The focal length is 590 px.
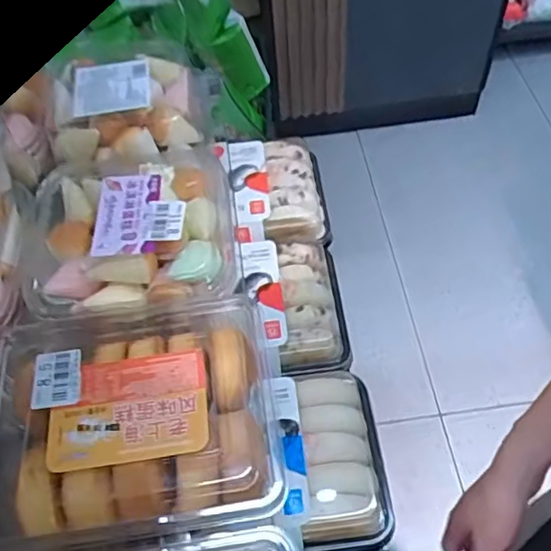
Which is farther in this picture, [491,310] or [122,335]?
[491,310]

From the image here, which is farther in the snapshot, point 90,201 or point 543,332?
point 543,332

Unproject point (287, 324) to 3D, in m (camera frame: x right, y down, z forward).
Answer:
(0.011, 0.048, 0.580)

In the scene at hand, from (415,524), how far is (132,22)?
3.398 ft

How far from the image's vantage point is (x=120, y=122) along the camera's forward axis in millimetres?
521

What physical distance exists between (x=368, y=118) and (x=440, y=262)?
0.532 meters

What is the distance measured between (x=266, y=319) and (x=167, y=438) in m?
0.225

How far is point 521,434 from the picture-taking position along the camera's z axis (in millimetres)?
465

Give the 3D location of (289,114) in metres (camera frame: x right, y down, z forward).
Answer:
(0.037, -0.427, 1.562)

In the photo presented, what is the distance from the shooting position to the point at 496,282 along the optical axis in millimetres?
2023

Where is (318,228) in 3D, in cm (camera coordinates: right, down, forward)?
(4.9, -5.3, 67.1)

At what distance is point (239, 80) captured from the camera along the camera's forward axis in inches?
44.68

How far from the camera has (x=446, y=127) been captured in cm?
177.4

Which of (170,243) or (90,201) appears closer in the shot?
(170,243)

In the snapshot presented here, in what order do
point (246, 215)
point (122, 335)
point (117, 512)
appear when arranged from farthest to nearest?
point (246, 215) > point (122, 335) > point (117, 512)

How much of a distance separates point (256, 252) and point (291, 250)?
0.039 m

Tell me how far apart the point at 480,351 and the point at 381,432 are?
2.802 feet

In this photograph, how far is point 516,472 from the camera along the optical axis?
1.530 feet

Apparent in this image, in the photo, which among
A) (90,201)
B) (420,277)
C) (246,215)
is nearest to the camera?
(90,201)

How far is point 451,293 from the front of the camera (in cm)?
196.1

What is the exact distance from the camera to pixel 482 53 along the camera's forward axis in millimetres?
1538

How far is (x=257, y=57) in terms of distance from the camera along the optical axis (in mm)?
1092

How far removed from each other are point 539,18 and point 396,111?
23.58 inches
